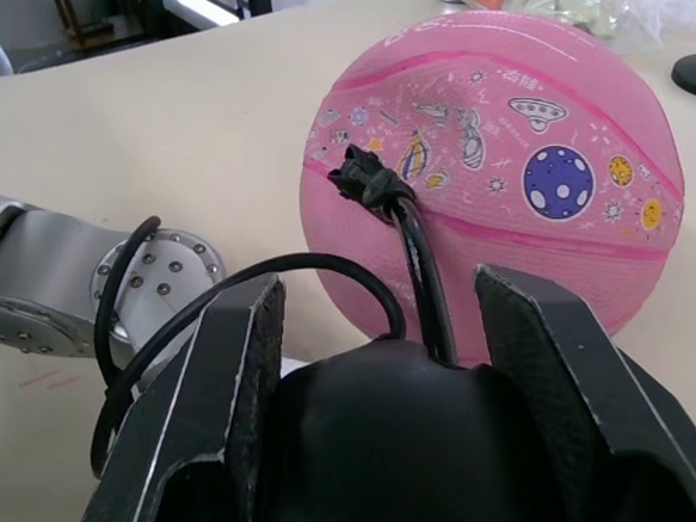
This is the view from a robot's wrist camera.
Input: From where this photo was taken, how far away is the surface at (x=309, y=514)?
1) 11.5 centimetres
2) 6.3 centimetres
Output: 2
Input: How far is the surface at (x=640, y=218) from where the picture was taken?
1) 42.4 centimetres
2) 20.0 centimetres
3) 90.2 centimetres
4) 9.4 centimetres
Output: 2
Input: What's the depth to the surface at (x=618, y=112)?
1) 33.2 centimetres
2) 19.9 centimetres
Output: 2
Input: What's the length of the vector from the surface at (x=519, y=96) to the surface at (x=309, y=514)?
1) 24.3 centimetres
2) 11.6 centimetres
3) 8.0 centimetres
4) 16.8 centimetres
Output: 4
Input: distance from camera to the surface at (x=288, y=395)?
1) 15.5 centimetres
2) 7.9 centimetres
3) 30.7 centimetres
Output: 2
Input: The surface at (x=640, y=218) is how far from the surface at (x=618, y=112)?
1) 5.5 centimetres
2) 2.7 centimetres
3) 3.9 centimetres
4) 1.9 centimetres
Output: 3
